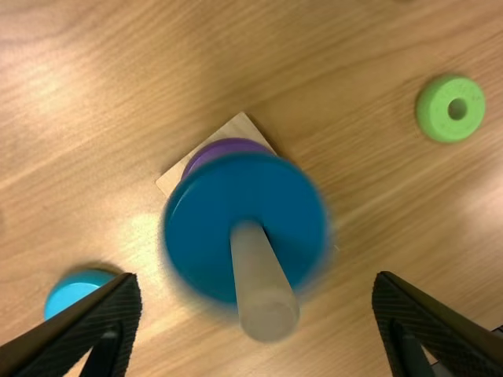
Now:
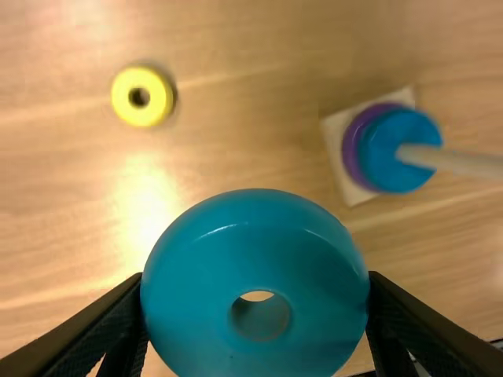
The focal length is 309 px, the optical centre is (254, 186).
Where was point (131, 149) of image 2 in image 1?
out of view
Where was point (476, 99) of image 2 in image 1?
[339, 94]
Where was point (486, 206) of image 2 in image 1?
[400, 206]
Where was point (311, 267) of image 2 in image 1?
moved
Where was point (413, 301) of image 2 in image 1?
on the gripper
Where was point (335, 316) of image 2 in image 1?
moved
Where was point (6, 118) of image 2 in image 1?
out of view
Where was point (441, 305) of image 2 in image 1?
hidden
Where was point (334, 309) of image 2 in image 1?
moved
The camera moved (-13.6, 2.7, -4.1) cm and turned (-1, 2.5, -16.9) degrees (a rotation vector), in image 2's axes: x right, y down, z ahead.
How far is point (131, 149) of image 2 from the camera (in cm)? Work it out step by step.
In image 1: out of view, so can't triangulate
Estimated depth ≈ 26.9 cm
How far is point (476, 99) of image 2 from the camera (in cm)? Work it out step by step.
In image 1: (339, 94)
Lens distortion: small
Corrected for the turn = (339, 94) rotated by (1, -2.5, 16.9) degrees = (349, 116)
Disparity in x = 349 - 476 = -127 px
Pixels from centre = 349 - 254 = 95 px
Depth = (focal length · move right - pixels from centre · move ahead) / disparity = (309 · (-13.6) - 95 · (-4.1)) / (-127) = (-4202.4 - (-389.5)) / (-127) = -3812.9 / (-127) = 30.0 cm
